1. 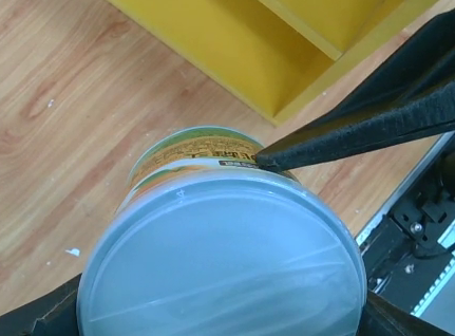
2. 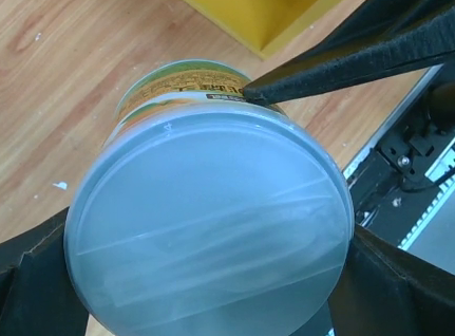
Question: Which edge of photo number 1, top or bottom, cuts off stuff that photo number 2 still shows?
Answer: bottom

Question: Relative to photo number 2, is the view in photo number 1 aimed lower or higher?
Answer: higher

